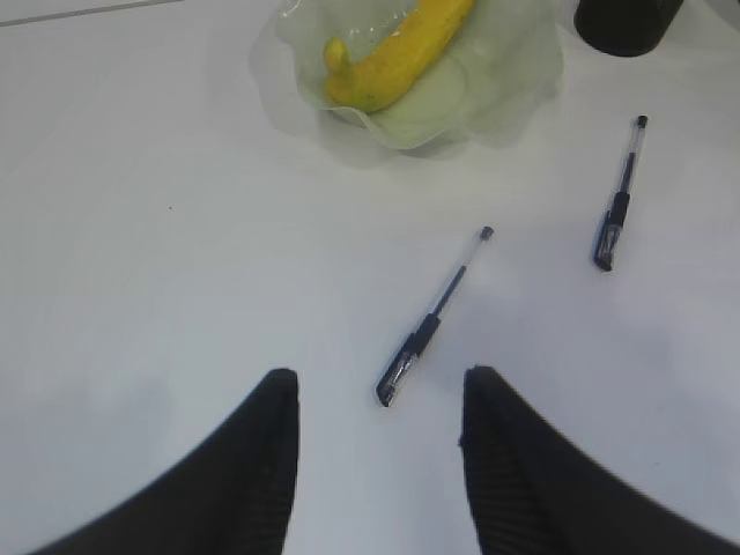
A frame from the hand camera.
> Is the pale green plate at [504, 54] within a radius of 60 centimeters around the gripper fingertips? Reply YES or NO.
YES
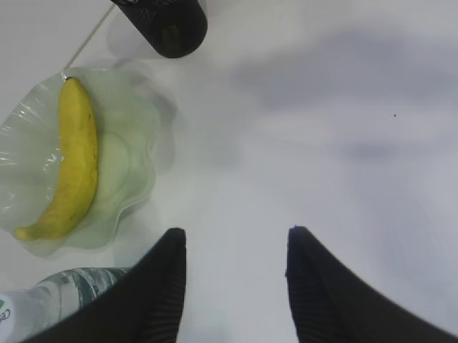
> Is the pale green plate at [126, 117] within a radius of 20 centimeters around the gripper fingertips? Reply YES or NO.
NO
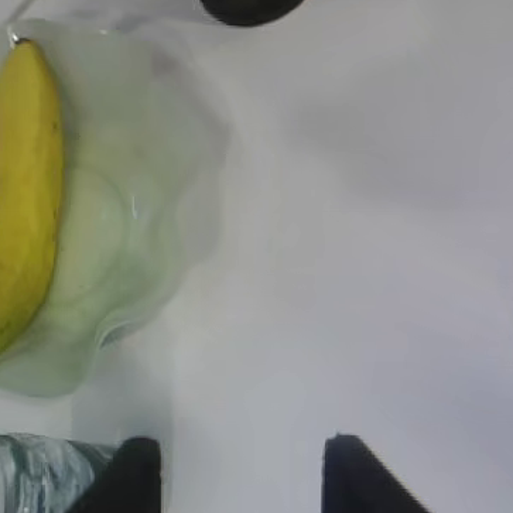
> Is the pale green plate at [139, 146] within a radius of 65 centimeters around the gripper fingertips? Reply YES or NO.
YES
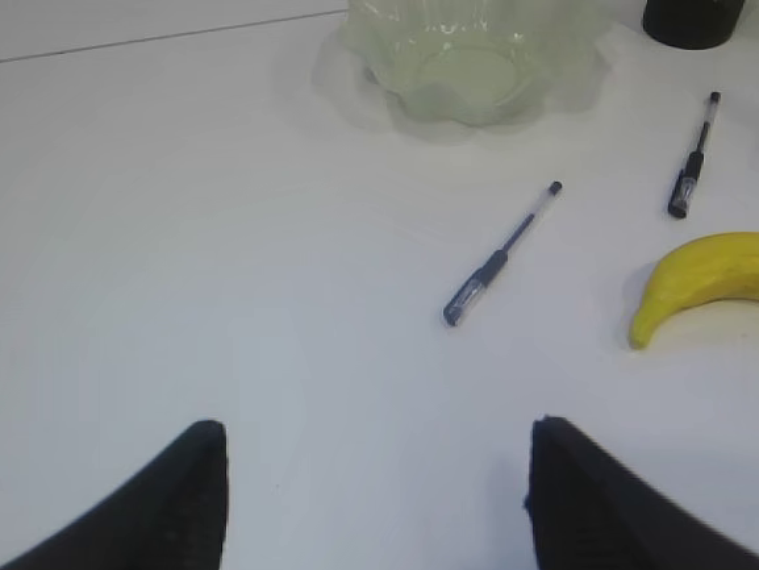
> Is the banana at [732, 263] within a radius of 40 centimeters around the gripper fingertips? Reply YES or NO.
YES
